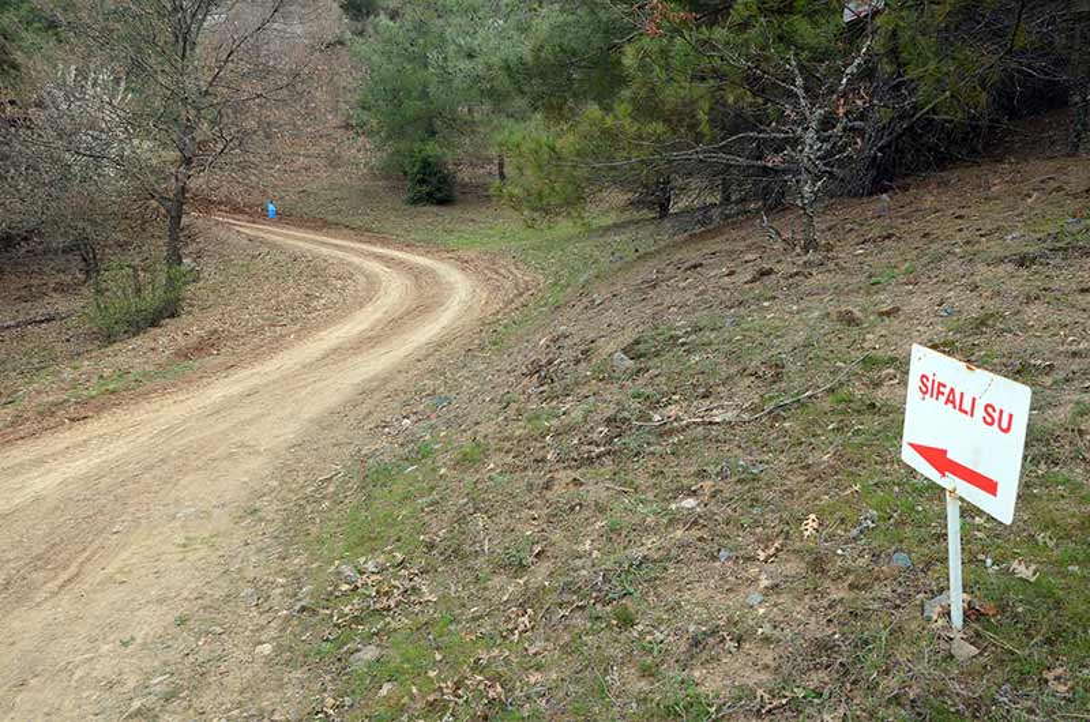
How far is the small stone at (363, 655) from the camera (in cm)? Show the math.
Opposite edges: (350, 665), (380, 648)
True span ≈ 22.8 cm
Span in pixels = √((380 − 350)² + (665 − 648)²) = 34 px
Focal length ≈ 820 px
Depth = focal length × true span / span in pixels = 820 × 22.8 / 34 = 549.9 cm
